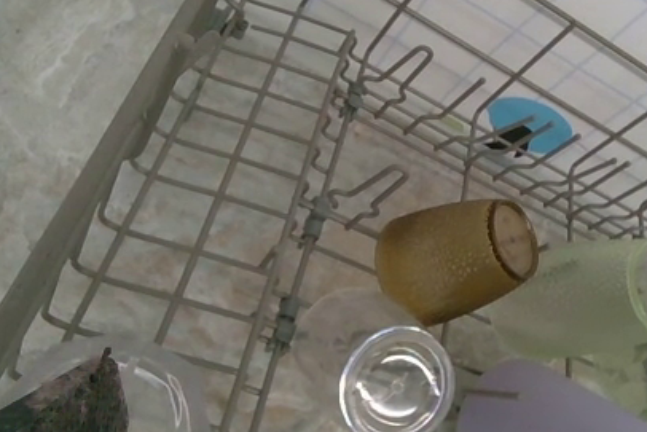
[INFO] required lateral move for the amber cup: right
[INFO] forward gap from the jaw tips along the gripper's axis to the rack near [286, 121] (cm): 37.2
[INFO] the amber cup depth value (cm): 36.1
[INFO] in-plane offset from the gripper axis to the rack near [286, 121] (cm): left 10.3, down 11.2
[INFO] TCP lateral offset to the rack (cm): left 10.3
